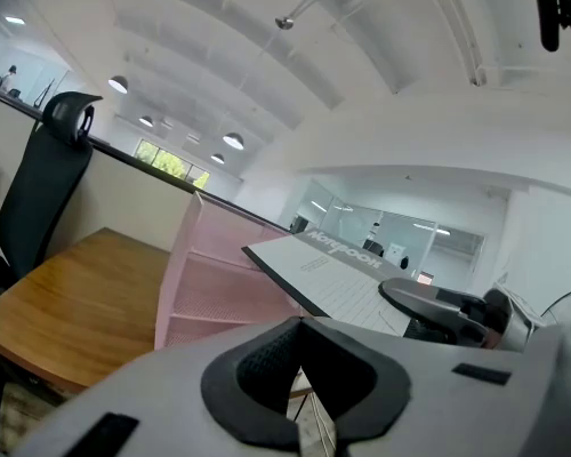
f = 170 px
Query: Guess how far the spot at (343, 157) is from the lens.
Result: 2.34 m
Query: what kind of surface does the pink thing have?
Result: it has a fine mesh texture.
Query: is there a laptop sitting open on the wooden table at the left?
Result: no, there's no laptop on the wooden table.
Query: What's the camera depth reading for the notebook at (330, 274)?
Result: 0.17 m
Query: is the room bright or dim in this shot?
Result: it's bright, with ceiling lights on and daylight coming in through a window.
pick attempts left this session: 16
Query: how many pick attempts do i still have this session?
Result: you have 16 pick attempts left this session.
